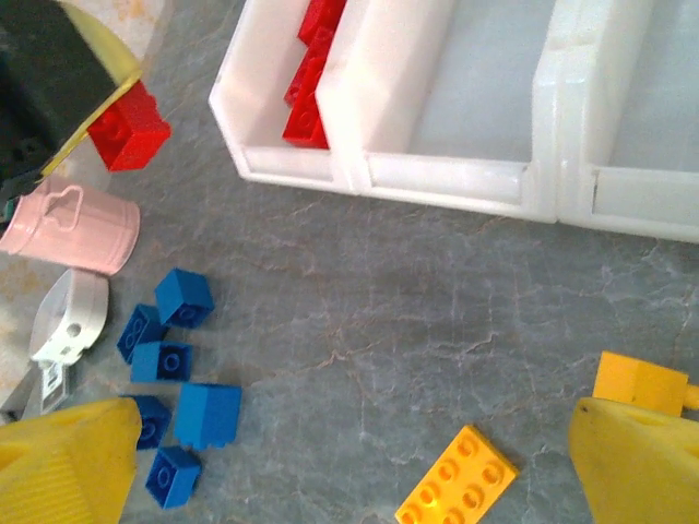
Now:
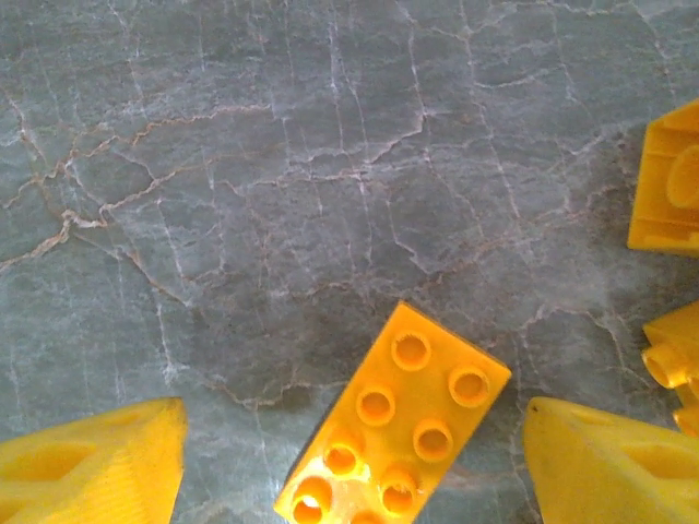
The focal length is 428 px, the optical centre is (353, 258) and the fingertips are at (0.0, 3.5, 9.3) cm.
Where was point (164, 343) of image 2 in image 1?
[362, 420]
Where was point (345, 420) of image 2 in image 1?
[431, 478]
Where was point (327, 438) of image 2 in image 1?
[422, 485]
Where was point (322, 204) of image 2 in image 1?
[440, 369]
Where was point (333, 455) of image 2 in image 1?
[423, 494]
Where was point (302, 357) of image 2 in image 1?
[421, 443]
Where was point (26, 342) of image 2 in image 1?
[307, 405]
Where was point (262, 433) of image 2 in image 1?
[397, 477]
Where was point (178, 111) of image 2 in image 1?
[385, 315]
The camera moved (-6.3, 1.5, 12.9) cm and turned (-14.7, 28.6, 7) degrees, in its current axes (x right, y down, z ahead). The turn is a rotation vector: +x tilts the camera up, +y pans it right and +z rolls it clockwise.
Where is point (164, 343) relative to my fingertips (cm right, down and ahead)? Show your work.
Match in image 1: (362, 420)
Lens distortion: small, but the parallax is too slight for a reliable depth
Estimated depth: about 12.2 cm
Right of the camera = (x - centre x) * depth / focal length = (164 - 353) * 12.2 / 428 = -5.4 cm
Down from the camera = (y - centre y) * depth / focal length = (343 - 258) * 12.2 / 428 = 2.4 cm
From the fingertips = (right, down, depth) - fingertips = (-5.4, 2.4, 12.2) - (0.0, 3.5, 9.3) = (-5.4, -1.1, 2.9) cm
Between the fingers? no
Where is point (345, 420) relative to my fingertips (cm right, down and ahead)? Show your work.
Match in image 1: (431, 478)
Lens distortion: small
Corrected for the turn = (431, 478) rotated by (14.7, -28.6, -7) degrees = (233, 357)
Parallax in x = 233 - 345 = -112 px
Pixels from centre = 233 - 353 = -120 px
Depth = (focal length * move right - pixels from centre * move ahead) / parallax = (428 * (-6.3) - (-120) * 12.9) / (-112) = (-2696.4 - (-1548)) / (-112) = -1148.4 / (-112) = 10.3 cm
Right of the camera = (x - centre x) * depth / focal length = (345 - 353) * 10.3 / 428 = -0.2 cm
Down from the camera = (y - centre y) * depth / focal length = (420 - 258) * 10.3 / 428 = 3.9 cm
From the fingertips = (right, down, depth) - fingertips = (-0.2, 3.9, 10.3) - (0.0, 3.5, 9.3) = (-0.2, 0.4, 1.0) cm
Between the fingers? maybe
